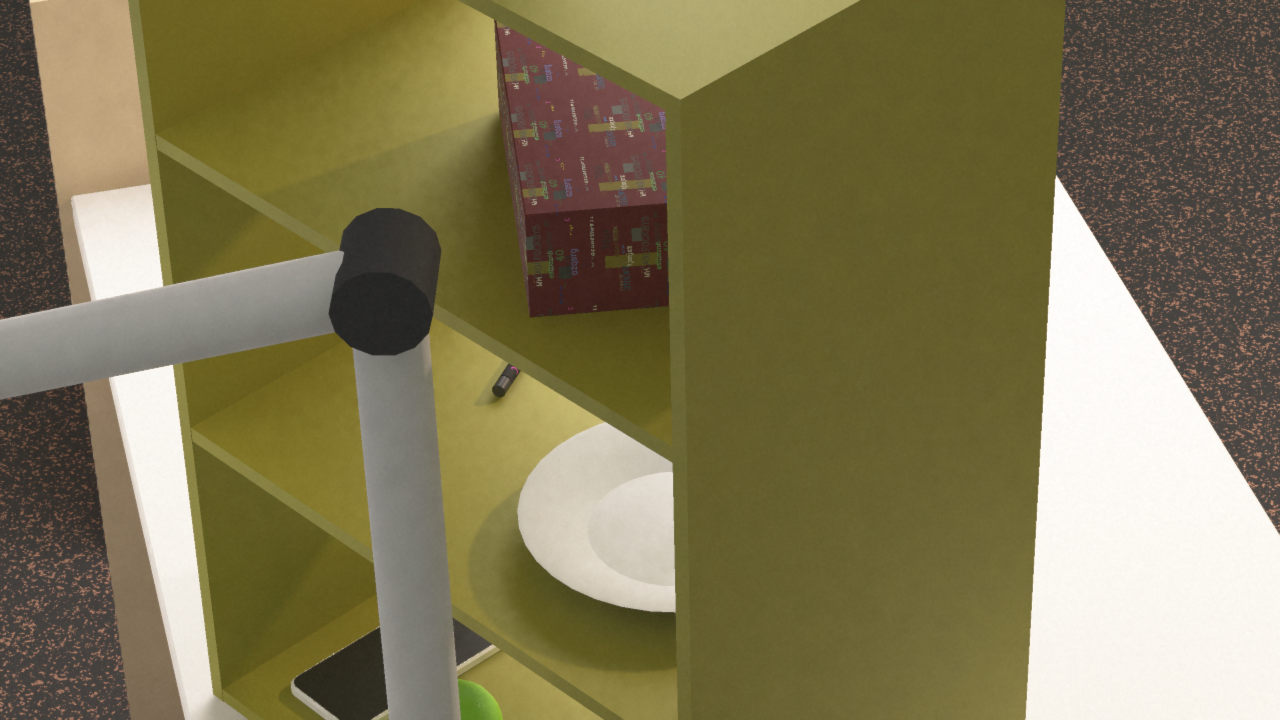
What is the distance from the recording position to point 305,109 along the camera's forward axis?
2.15 metres

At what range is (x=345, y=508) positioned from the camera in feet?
7.21

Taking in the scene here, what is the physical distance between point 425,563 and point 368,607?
20.77 inches

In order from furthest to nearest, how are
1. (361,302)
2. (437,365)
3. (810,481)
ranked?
(437,365) → (810,481) → (361,302)

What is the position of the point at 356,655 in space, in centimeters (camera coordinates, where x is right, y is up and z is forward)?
(-18.7, -19.5, 240.7)

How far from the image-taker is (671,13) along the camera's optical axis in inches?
71.47

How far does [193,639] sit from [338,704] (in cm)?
13.8

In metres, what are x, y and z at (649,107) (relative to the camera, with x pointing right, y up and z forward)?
(0.005, 0.140, 2.022)

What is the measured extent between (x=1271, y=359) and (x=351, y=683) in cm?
185.2

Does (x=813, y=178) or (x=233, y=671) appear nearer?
(x=813, y=178)

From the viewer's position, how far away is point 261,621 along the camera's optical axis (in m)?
2.39

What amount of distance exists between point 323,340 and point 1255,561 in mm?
663

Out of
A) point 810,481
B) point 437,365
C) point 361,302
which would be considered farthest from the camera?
point 437,365

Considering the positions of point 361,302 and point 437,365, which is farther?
point 437,365

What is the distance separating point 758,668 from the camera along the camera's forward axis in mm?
2016

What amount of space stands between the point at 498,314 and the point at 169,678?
129.4cm

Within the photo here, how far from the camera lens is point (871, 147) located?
1.88 m

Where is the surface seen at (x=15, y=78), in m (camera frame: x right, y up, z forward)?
(-0.774, 0.349, 4.522)

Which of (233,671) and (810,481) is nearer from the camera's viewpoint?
(810,481)

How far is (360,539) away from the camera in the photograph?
7.133 ft

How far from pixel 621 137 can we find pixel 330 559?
1.733ft

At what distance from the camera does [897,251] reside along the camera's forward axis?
1.94m

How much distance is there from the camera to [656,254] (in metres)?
1.97
